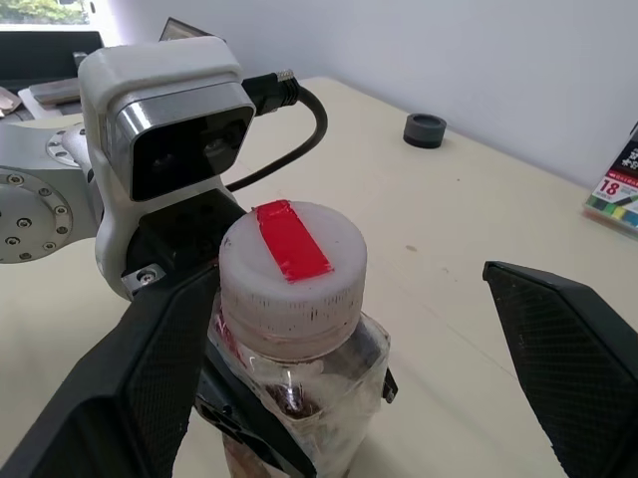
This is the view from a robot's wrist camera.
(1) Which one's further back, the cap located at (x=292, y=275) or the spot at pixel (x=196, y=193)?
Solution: My answer is the spot at pixel (x=196, y=193).
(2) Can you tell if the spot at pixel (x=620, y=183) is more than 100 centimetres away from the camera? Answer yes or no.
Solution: no
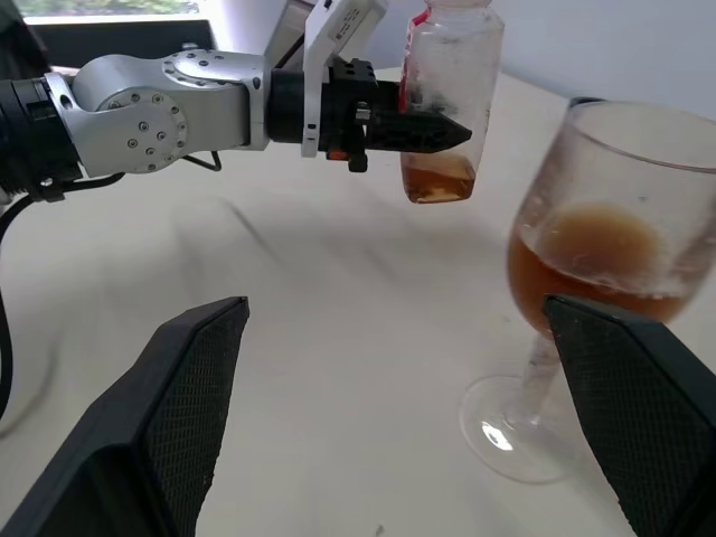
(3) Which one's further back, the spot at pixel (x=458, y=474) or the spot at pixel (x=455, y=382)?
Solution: My answer is the spot at pixel (x=455, y=382).
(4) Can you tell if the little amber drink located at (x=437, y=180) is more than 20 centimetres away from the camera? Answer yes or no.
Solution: yes
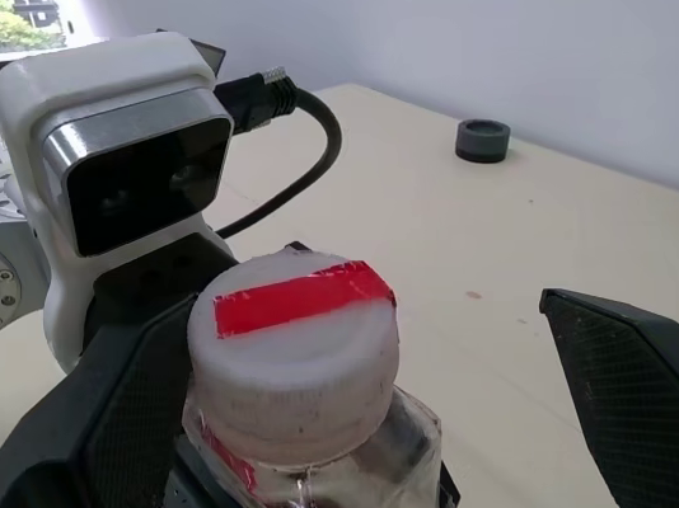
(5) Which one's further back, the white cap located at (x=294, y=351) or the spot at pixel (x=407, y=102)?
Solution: My answer is the spot at pixel (x=407, y=102).
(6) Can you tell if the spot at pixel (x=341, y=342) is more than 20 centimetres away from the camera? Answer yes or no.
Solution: no
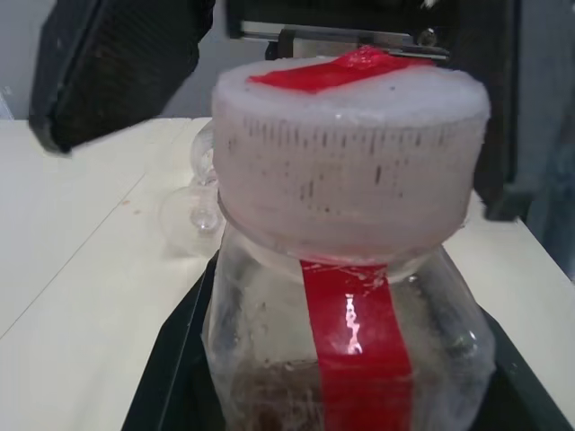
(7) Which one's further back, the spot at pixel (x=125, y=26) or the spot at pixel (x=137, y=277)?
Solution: My answer is the spot at pixel (x=137, y=277).
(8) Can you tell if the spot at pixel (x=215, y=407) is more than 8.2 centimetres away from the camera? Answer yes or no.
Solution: no
